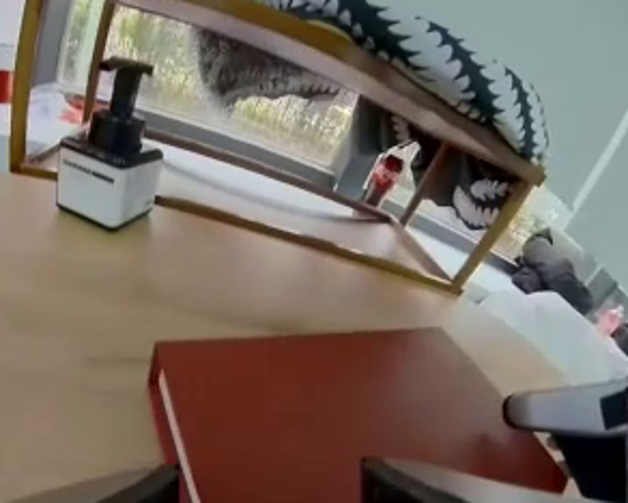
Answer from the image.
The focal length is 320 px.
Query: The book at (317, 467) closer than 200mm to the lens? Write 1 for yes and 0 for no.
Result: 1
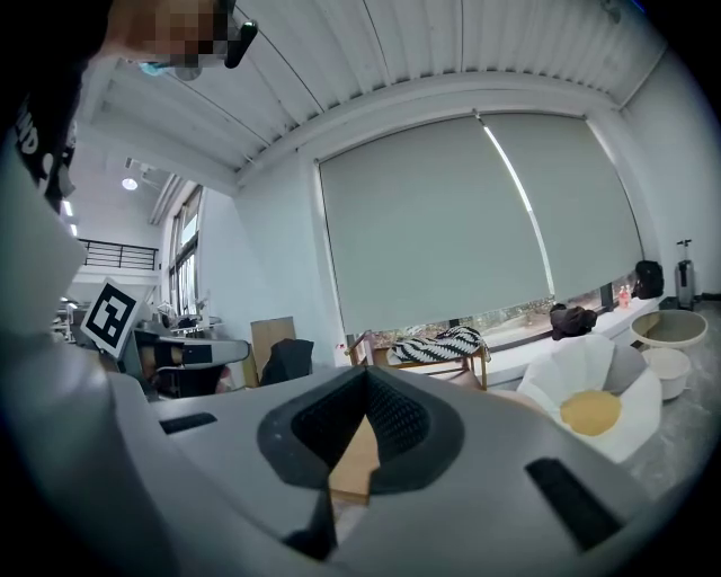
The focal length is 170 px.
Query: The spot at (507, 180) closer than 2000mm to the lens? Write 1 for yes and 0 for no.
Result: 1
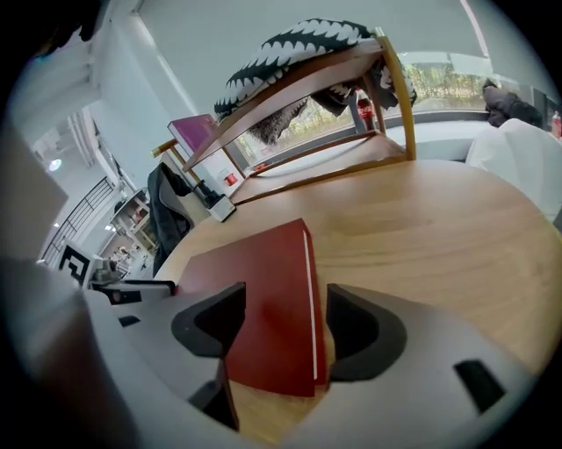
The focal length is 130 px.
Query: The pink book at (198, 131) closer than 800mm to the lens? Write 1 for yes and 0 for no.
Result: 1
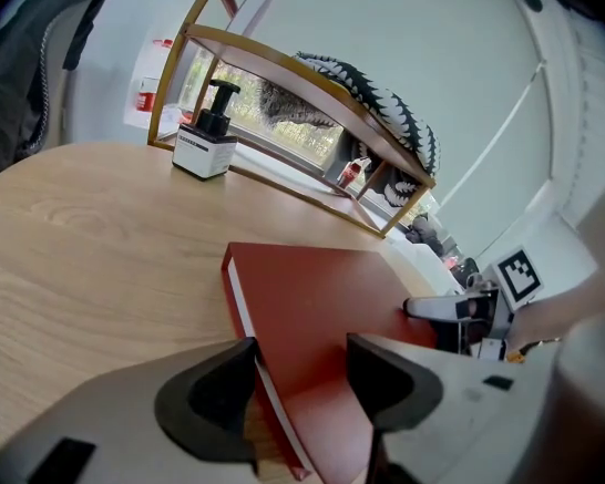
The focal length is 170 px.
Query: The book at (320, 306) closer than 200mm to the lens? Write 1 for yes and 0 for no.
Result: 1
